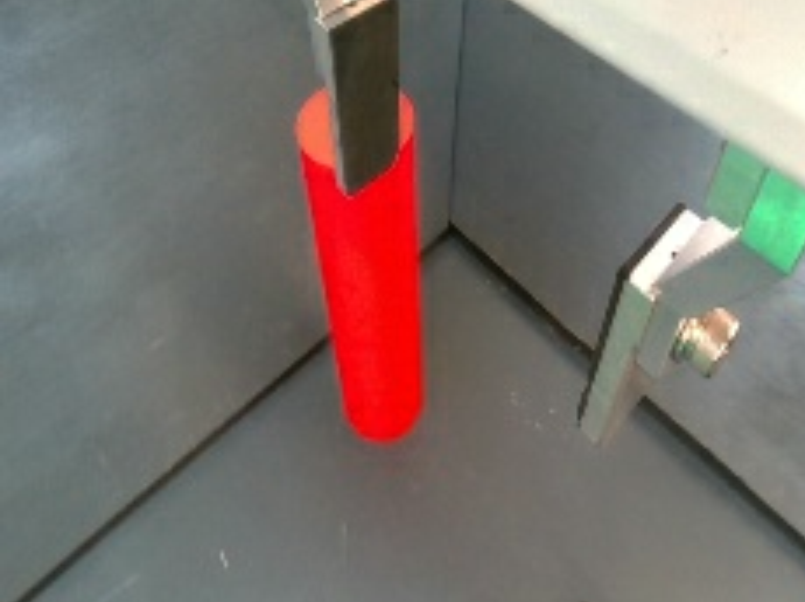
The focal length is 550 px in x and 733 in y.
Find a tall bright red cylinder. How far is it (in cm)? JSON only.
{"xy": [369, 243], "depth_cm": 23.9}
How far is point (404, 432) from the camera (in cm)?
33.6
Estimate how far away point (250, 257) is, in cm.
33.6
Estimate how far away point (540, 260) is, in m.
0.37
